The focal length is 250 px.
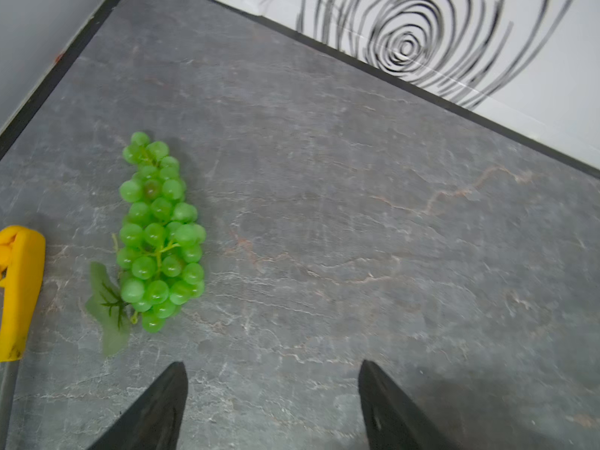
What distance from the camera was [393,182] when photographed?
34.1 cm

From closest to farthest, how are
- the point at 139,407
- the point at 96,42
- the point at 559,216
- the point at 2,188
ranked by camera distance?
the point at 139,407
the point at 2,188
the point at 96,42
the point at 559,216

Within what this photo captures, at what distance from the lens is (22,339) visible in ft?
0.61

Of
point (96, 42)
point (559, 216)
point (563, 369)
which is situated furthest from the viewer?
point (559, 216)

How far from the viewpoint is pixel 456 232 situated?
0.34m

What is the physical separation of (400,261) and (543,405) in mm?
215

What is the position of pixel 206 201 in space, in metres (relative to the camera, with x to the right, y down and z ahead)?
(-0.106, -0.024, 0.273)

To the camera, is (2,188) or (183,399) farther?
(2,188)

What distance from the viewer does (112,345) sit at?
0.21m

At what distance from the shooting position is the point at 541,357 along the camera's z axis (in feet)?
1.07

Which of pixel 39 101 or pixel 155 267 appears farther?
pixel 39 101

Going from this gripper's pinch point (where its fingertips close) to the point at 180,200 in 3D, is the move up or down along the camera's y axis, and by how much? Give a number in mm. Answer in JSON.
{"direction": "up", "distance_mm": 75}

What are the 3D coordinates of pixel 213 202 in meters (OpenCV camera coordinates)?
(-0.099, -0.023, 0.275)

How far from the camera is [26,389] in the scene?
190 millimetres

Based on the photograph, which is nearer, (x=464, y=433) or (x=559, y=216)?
(x=464, y=433)

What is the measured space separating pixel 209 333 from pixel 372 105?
1.135ft

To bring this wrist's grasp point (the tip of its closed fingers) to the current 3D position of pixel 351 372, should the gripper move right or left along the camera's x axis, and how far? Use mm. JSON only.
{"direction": "right", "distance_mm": 62}

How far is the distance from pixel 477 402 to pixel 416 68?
421mm

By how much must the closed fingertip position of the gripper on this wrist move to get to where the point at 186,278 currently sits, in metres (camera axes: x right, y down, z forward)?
(-0.090, -0.008, 0.119)

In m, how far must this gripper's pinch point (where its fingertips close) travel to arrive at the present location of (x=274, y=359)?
0.17

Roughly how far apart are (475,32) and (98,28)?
485 millimetres

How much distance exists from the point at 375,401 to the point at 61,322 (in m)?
0.28

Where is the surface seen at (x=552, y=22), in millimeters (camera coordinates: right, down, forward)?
(294, -223, 333)

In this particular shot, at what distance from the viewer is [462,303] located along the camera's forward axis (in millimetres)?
319

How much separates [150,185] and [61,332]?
15.0 centimetres

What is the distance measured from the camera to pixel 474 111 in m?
0.44

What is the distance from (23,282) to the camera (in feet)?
0.62
